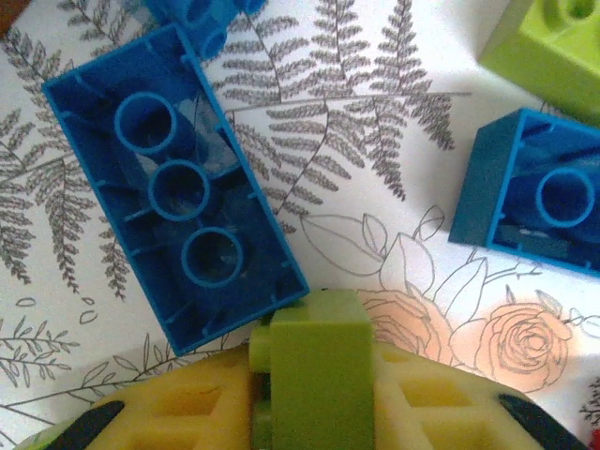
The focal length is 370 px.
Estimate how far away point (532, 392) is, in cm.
10.3
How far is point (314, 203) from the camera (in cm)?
10.0
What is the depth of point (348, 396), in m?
0.068
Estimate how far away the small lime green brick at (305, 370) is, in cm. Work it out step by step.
Actual span ≈ 2.3 cm
Endpoints: (255, 370), (373, 370)
Apparent span = 373 - 255 = 118 px
Depth = focal length × actual span / apparent span = 370 × 2.3 / 118 = 7.2 cm
